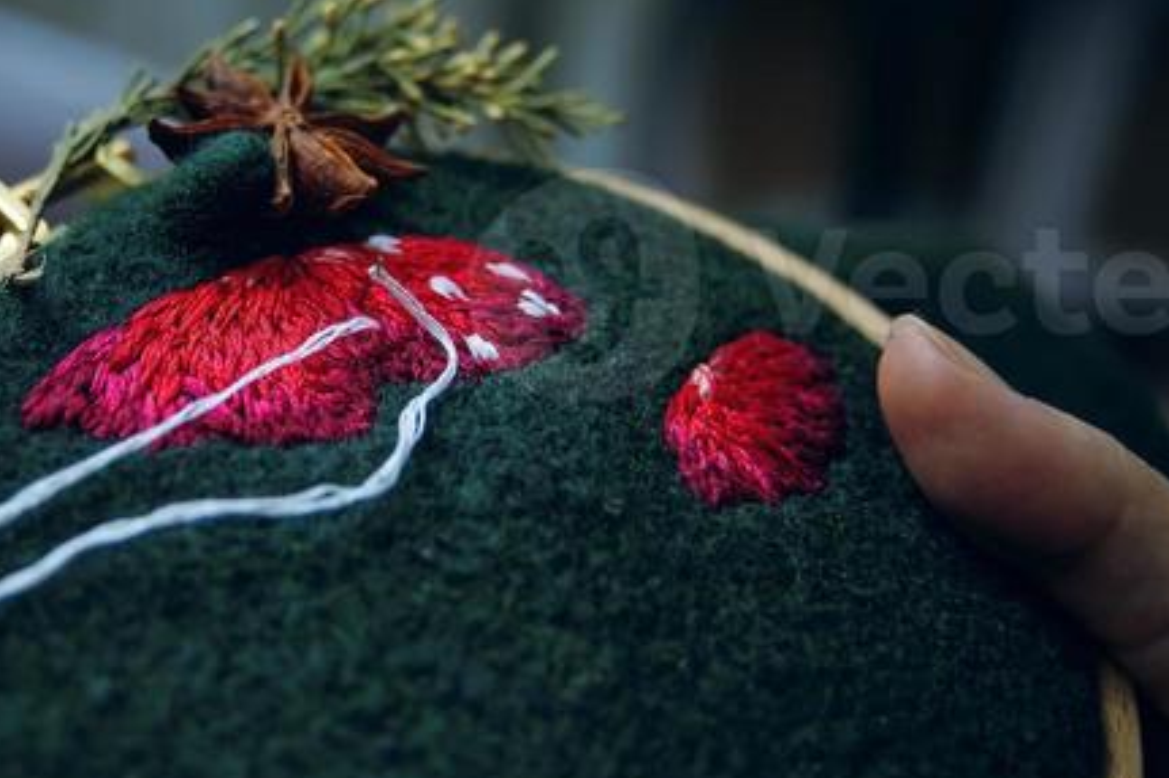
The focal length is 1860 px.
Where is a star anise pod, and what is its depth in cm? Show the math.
Location: (291, 131)
Endpoints: (180, 93), (413, 177)
Size in the image = √((413 - 180)² + (177 - 93)²) = 248 px
True size ≈ 2.8 cm
Depth = focal length · true size / size in the image = 1860 · 2.8 / 248 = 21.0 cm
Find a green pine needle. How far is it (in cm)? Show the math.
Location: (364, 71)
Endpoints: (66, 131), (554, 55)
Size in the image = √((554 - 66)² + (131 - 55)²) = 494 px
True size ≈ 5.9 cm
Depth = focal length · true size / size in the image = 1860 · 5.9 / 494 = 22.2 cm
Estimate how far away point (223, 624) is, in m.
0.17
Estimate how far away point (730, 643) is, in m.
0.18
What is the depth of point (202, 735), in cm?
16.8
